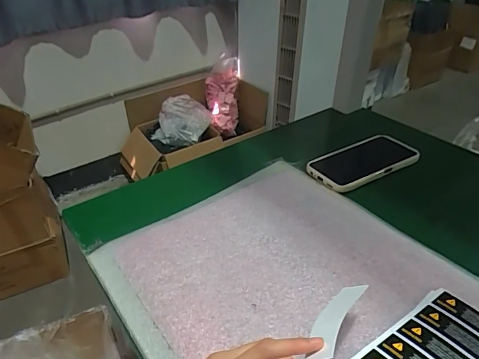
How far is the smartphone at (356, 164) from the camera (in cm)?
59.1
